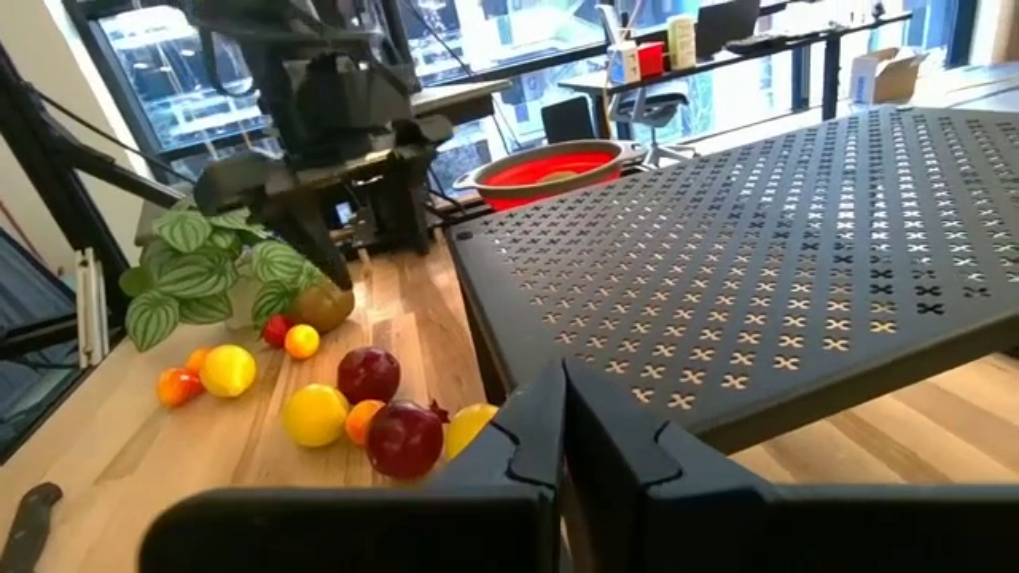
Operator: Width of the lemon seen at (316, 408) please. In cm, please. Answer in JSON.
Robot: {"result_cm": 4.3}
